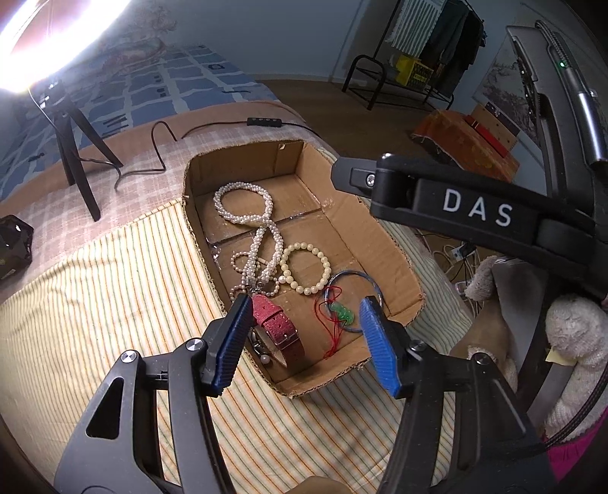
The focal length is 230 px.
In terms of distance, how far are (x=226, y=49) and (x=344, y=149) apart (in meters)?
1.068

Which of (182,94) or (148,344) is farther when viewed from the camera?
(182,94)

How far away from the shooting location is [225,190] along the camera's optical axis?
0.286m

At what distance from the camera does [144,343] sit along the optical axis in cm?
17.2

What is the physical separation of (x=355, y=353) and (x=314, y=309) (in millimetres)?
64

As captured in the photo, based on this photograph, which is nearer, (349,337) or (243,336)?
(243,336)

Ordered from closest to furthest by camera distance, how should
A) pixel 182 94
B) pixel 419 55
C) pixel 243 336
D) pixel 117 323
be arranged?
pixel 243 336 → pixel 117 323 → pixel 182 94 → pixel 419 55

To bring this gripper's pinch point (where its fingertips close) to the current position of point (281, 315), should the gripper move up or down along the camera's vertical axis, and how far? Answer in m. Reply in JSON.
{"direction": "down", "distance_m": 0.021}

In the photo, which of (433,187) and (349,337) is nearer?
(433,187)

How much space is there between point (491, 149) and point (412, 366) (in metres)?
1.729

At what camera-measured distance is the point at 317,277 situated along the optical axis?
25.7 cm

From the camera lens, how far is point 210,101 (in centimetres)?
47.1

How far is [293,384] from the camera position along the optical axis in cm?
17.8

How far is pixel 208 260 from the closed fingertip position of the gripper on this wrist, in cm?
11.3

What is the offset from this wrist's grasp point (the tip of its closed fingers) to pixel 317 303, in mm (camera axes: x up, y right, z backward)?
(-31, 13, -108)

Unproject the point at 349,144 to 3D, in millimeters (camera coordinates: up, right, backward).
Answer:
(486, 230, -1117)

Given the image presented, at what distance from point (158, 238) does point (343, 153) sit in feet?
3.195

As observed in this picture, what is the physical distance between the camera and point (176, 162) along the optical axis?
1.023ft

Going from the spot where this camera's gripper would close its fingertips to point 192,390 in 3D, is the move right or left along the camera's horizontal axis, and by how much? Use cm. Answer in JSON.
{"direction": "left", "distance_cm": 3.3}

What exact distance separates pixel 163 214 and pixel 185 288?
10.7 cm

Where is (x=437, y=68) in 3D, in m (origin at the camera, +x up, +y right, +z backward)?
(1.622, 1.261, -1.511)

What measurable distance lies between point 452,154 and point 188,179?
1.535 meters

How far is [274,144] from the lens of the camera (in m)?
0.286

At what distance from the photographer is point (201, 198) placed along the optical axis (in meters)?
0.274

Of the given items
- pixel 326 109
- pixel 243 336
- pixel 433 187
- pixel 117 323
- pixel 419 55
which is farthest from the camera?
pixel 419 55

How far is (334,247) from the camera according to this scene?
0.287m

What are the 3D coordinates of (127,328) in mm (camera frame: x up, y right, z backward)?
(-89, -177, -173)
